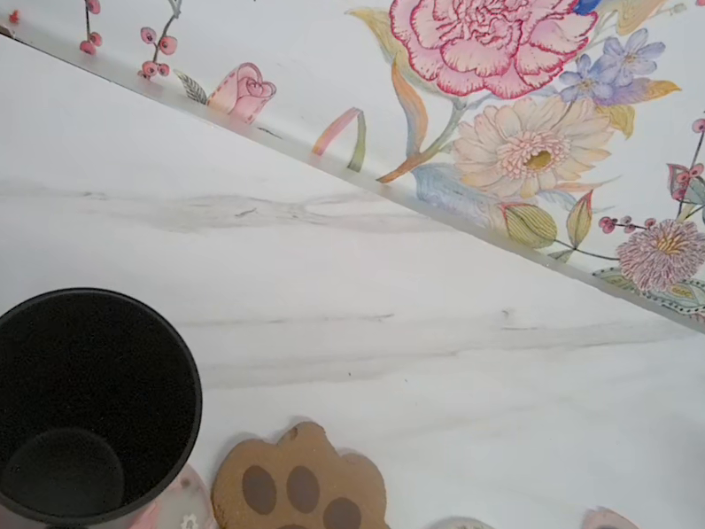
Q1. Tell me which of the spot at 122,275 and the spot at 470,307 sits nearer to the lens. Reply in plain English.
A1. That would be the spot at 122,275.

Q2. Tell me which of the spot at 152,340 and the spot at 664,268 sits nearer to the lens. Reply in plain English.
A2. That would be the spot at 152,340.

Q3. Tell me which of the spot at 524,322 and the spot at 127,385 sits nearer to the lens. Reply in plain English.
A3. That would be the spot at 127,385.

Q4. Judging from the image, how far is the spot at 122,275 from the spot at 152,340? Reply in plain English.
A4. 0.139 meters or so.

Q5. Check whether the distance from the camera to the spot at 319,396 is below 0.7 meters. (yes/no)
A5. Yes.

Q6. The spot at 127,385 is how far from the spot at 524,322? Reply in plain English.
A6. Approximately 0.362 meters.

